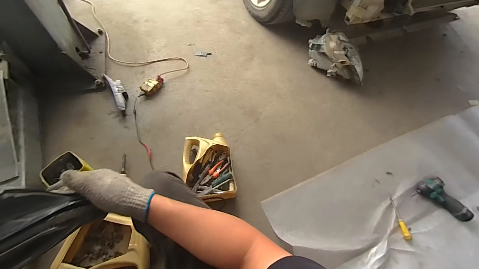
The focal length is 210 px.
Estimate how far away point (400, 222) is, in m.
0.876
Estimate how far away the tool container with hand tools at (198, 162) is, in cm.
90.1
